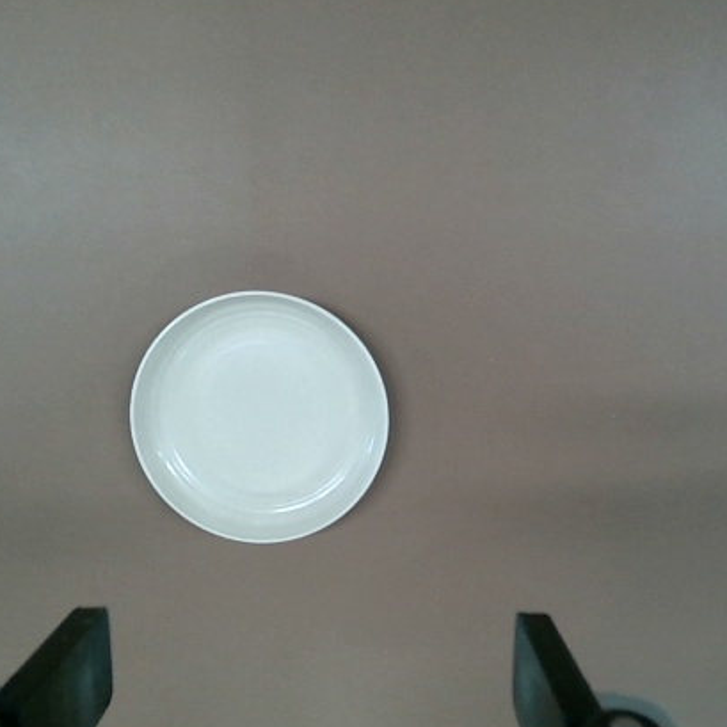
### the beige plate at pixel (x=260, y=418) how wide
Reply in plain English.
Just about 7.9 in.

